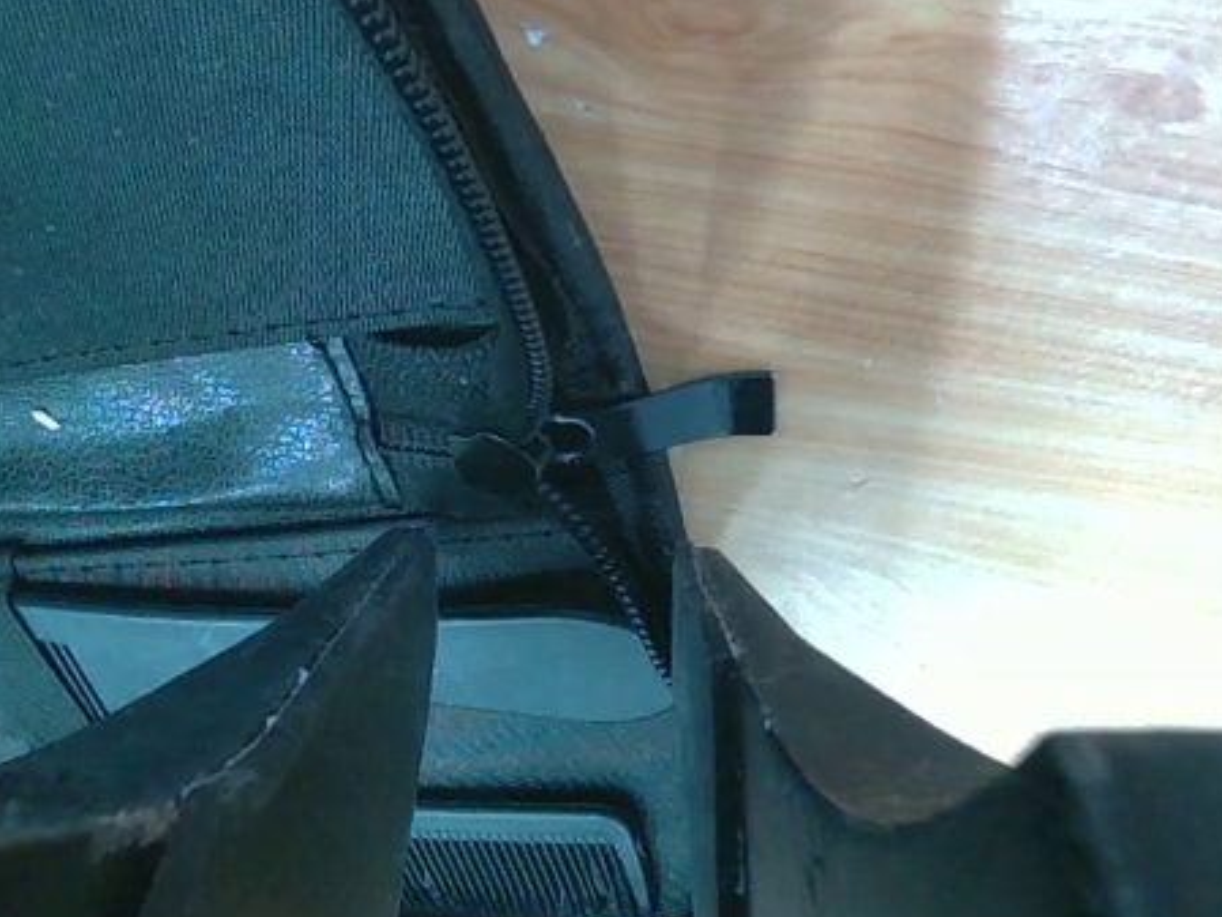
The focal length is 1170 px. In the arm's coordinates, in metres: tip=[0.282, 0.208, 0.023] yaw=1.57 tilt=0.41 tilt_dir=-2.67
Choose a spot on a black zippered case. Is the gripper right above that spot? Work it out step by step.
Black zippered case: at (34, 276)
Spot straight below the gripper: (551, 551)
Error right in the picture ≈ -0.060 m
Error up in the picture ≈ 0.038 m
Picture right, in the arm's axes = (cos(yaw), sin(yaw)) = (cos(1.57), sin(1.57)) = (0.001, 1.000)
Picture up, in the arm's axes = (-sin(yaw), cos(yaw)) = (-1.000, 0.001)
Move = error right * picture right + error up * picture up = -0.060 * (0.001, 1.000) + 0.038 * (-1.000, 0.001) = (-0.038, -0.060) m
Target = tip + move = (0.282, 0.208) + (-0.038, -0.060) = (0.244, 0.148) m
Length of the move = sqrt((-0.038)^2 + (-0.060)^2) = 0.071 m
Lined up (within 0.02 m)? 0.071 >= 0.02, so no
